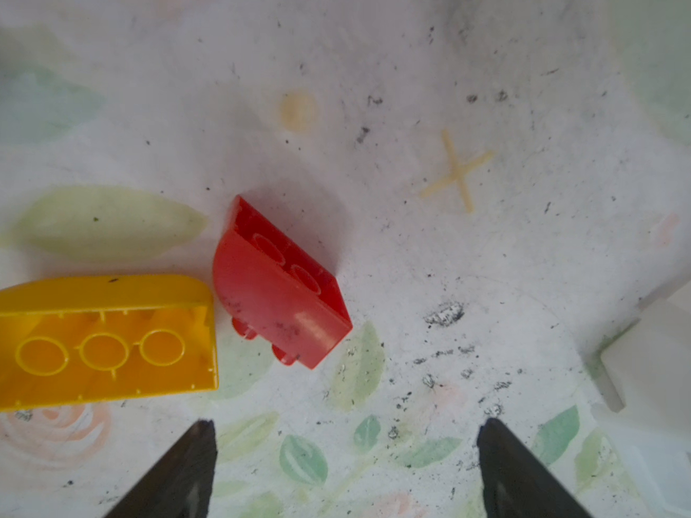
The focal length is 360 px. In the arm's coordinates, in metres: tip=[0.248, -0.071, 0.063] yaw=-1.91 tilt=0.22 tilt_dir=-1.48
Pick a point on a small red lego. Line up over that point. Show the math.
Small red lego: pixel (278, 294)
Going straight down, the gripper lands at: (324, 323)
Gap right in the picture: about -0.016 m
Gap up in the picture: about 0.033 m
Picture right, in the arm's axes = (cos(yaw), sin(yaw)) = (cos(-1.91), sin(-1.91)) = (-0.333, -0.943)
Picture up, in the arm's axes = (-sin(yaw), cos(yaw)) = (0.943, -0.333)
Move = gap right * picture right + gap up * picture up = -0.016 * (-0.333, -0.943) + 0.033 * (0.943, -0.333) = (0.036, 0.004) m
Goal = tip + move = (0.248, -0.071) + (0.036, 0.004) = (0.284, -0.067) m
Distance to move = sqrt(0.036^2 + 0.004^2) = 0.036 m
Already lined up (within 0.02 m)? 0.036 >= 0.02, so no
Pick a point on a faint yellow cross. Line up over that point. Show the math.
Faint yellow cross: pixel (458, 171)
Going straight down, the gripper lands at: (324, 323)
Gap right in the picture: about 0.053 m
Gap up in the picture: about 0.057 m
Picture right, in the arm's axes = (cos(yaw), sin(yaw)) = (cos(-1.91), sin(-1.91)) = (-0.333, -0.943)
Picture up, in the arm's axes = (-sin(yaw), cos(yaw)) = (0.943, -0.333)
Move = gap right * picture right + gap up * picture up = 0.053 * (-0.333, -0.943) + 0.057 * (0.943, -0.333) = (0.036, -0.069) m
Goal = tip + move = (0.248, -0.071) + (0.036, -0.069) = (0.284, -0.140) m
Distance to move = sqrt(0.036^2 + (-0.069)^2) = 0.078 m
Already lined up (within 0.02 m)? 0.078 >= 0.02, so no
